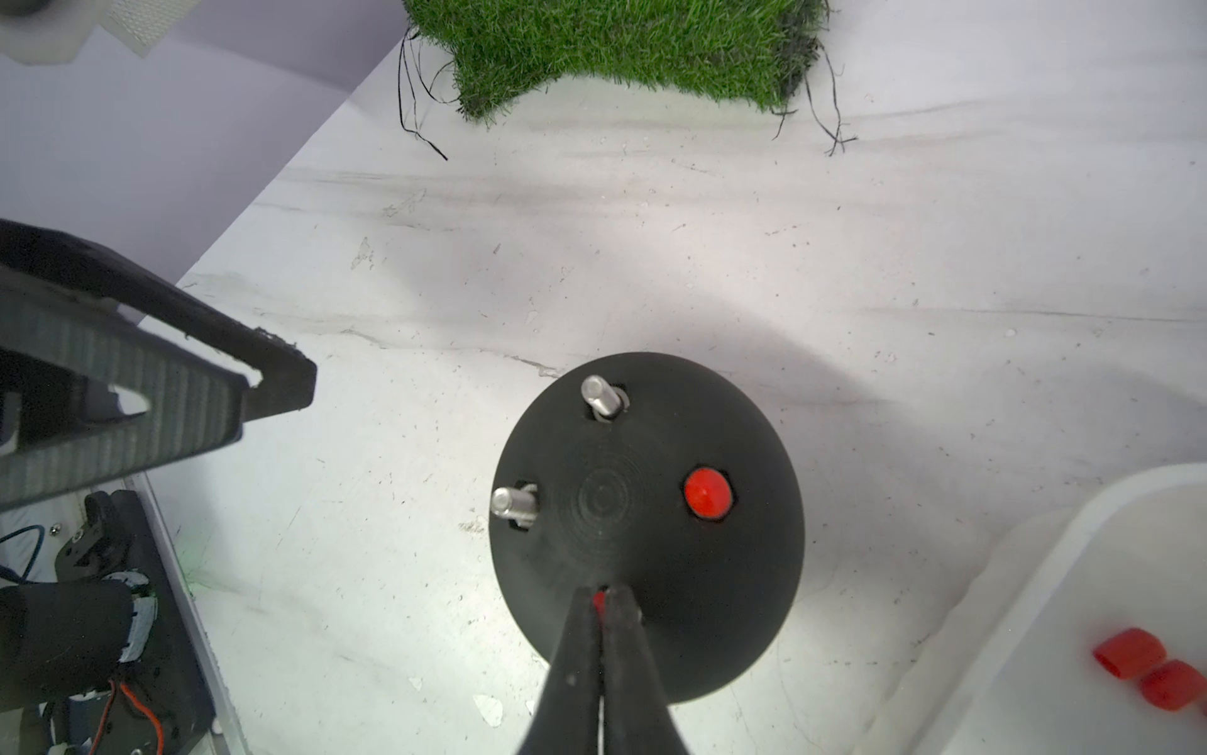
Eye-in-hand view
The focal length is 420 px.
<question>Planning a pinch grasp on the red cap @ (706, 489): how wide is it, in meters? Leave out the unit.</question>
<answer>0.011</answer>
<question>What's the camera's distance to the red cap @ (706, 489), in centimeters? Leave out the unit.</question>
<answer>10.5</answer>
